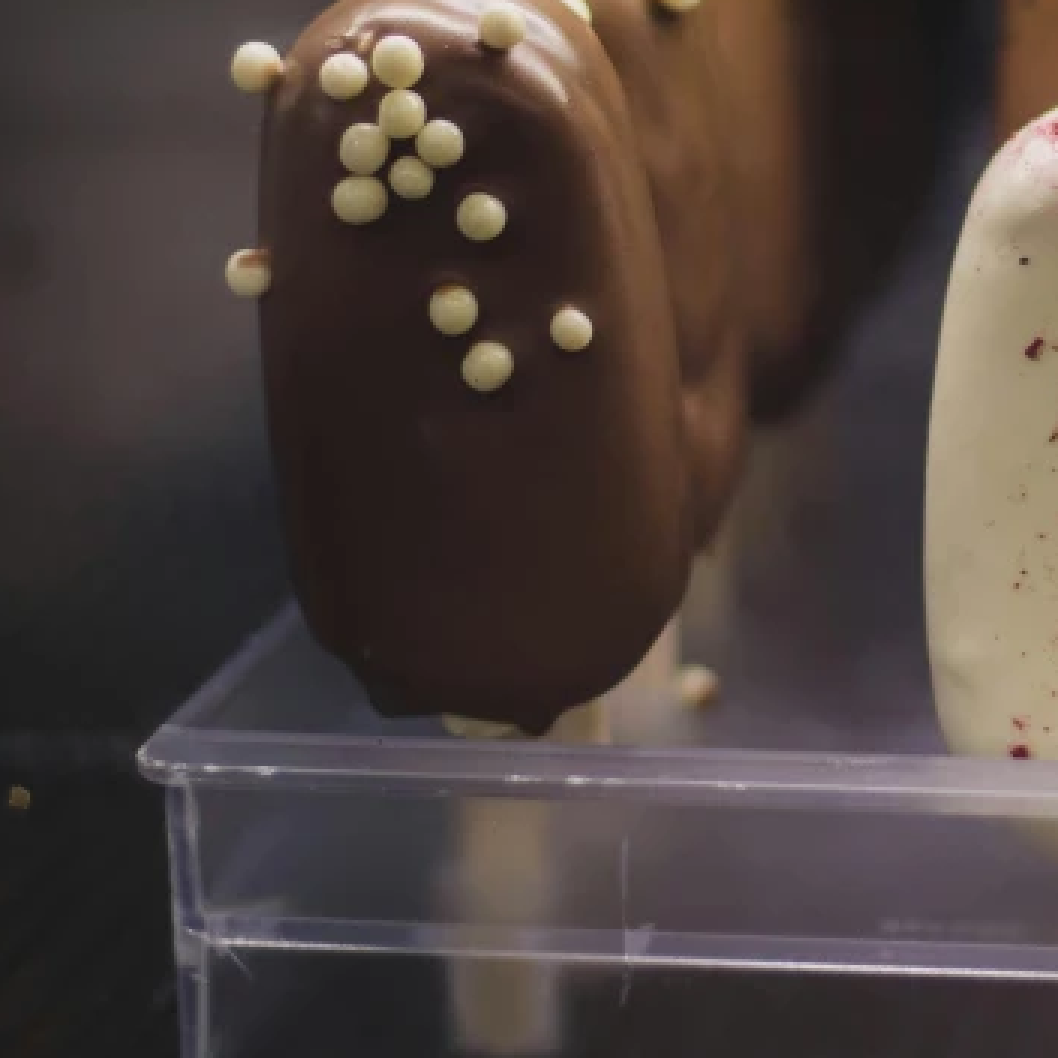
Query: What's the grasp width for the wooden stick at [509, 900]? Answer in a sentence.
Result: The physical width of the wooden stick at [509, 900] comes out to 1.3 centimeters.
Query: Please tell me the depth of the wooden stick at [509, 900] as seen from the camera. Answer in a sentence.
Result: The distance between the lens and the wooden stick at [509, 900] is 54.1 centimeters.
